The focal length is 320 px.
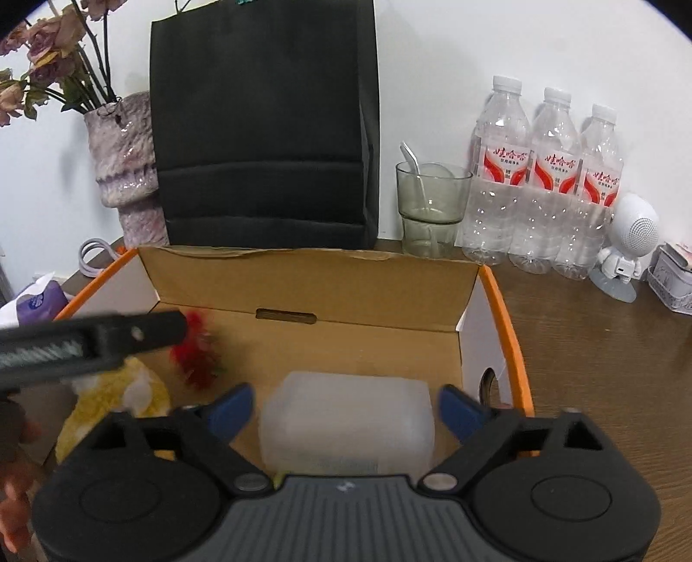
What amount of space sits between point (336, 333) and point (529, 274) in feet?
0.841

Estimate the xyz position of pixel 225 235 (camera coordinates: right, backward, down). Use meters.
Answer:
(-0.142, -0.348, -0.089)

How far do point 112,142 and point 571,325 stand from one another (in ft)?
1.892

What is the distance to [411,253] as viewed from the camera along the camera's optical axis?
371mm

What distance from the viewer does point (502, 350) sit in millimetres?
166

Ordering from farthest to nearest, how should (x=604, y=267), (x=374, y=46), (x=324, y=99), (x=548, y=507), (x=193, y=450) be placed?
(x=604, y=267) > (x=374, y=46) > (x=324, y=99) > (x=193, y=450) > (x=548, y=507)

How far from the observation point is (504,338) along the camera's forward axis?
0.167 m

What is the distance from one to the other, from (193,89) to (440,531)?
1.265ft

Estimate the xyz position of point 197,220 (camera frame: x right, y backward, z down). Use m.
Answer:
(-0.180, -0.345, -0.110)

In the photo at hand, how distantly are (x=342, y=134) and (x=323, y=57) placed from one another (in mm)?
76

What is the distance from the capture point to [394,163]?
0.364 meters

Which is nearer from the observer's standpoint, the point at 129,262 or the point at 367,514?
the point at 367,514

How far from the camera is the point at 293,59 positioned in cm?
21.9

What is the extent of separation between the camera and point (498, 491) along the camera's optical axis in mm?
49

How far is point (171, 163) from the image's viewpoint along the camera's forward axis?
0.996 ft

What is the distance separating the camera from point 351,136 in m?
0.248

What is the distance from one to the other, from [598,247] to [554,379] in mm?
229

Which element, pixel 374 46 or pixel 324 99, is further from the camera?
pixel 374 46

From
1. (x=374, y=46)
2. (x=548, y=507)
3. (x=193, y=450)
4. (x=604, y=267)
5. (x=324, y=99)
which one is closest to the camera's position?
(x=548, y=507)

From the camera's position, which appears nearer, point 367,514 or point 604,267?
point 367,514

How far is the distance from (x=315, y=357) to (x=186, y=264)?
0.494 ft

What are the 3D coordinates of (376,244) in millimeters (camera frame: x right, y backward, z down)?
(38, -402, -85)

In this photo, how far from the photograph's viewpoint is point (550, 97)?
9.41 inches
